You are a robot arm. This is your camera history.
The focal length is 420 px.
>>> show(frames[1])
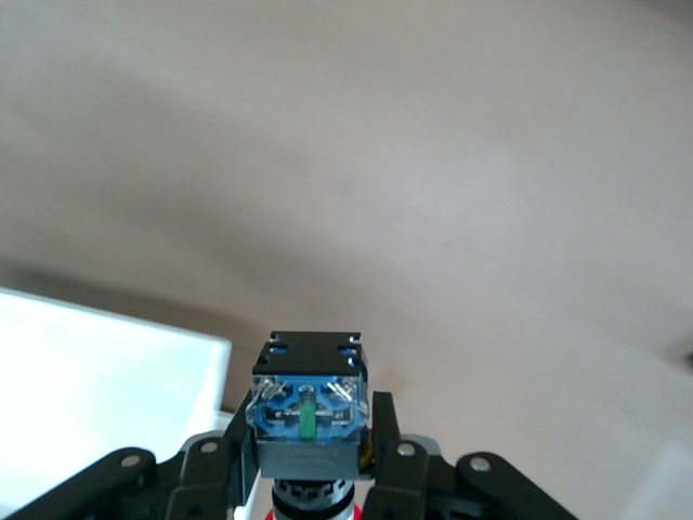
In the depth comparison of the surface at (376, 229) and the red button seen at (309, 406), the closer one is the red button seen at (309, 406).
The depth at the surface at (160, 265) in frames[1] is 0.42 meters.
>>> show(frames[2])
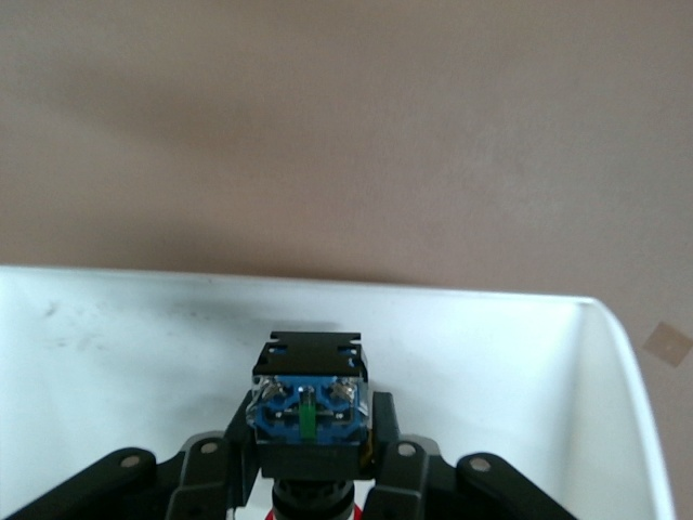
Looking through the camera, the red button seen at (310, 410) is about 0.12 meters away.
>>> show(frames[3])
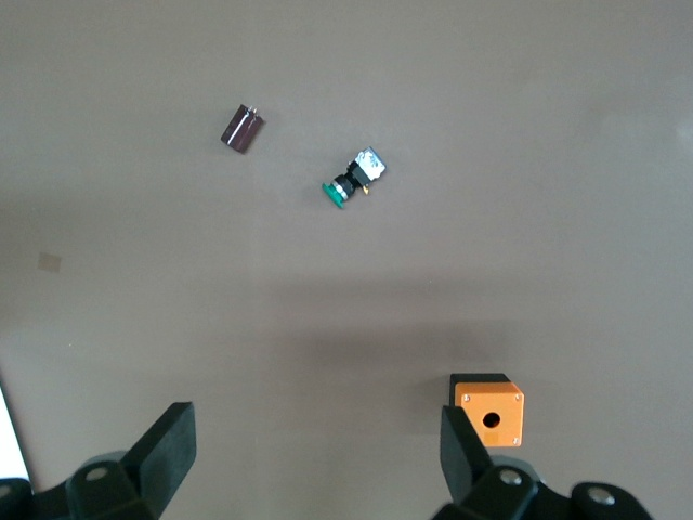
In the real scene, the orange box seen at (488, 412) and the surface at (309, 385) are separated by 0.24 meters, point to point.
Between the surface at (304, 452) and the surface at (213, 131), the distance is 0.45 meters.
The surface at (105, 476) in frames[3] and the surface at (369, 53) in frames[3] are 0.52 meters apart.
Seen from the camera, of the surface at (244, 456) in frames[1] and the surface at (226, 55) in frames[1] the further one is the surface at (226, 55) in frames[1].
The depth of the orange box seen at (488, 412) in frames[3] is 0.52 meters.
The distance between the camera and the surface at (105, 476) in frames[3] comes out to 0.11 meters.
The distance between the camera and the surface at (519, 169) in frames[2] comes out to 0.30 meters.
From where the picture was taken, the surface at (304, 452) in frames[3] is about 0.59 meters away.
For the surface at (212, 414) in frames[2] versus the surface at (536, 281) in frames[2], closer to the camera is the surface at (212, 414) in frames[2].
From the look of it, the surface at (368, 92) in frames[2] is 0.30 meters from the camera.
